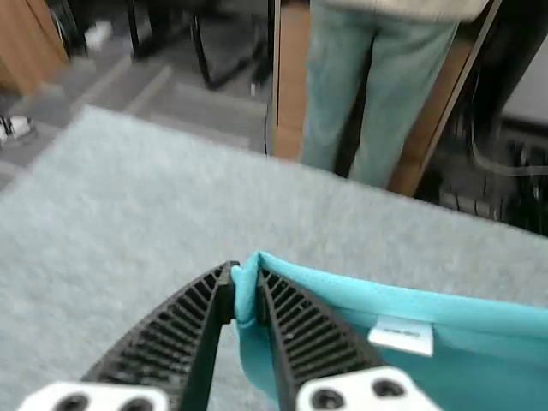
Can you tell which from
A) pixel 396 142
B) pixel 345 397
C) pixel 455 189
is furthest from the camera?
pixel 455 189

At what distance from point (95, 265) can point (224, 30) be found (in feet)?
7.341

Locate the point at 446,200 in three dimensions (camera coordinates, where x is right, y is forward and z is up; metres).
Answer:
(0.693, 1.503, -0.001)

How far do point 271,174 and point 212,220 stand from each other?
0.113 metres

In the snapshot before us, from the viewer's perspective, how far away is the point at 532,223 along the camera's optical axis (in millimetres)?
1334

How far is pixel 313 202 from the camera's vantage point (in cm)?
53.0

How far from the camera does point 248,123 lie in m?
1.856

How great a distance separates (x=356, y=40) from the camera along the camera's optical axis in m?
0.941

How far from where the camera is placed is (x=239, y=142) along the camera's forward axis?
1.768m

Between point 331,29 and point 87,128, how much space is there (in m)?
0.615

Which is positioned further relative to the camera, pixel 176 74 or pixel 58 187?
pixel 176 74

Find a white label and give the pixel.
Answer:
(401,334)

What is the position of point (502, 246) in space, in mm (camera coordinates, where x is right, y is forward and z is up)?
(291, 483, -56)

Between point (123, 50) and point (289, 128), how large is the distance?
4.394 ft

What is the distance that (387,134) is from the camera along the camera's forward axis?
1.081 metres

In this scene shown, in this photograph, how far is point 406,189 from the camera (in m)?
1.437

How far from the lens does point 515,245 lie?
19.00 inches

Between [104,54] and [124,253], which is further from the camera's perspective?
[104,54]
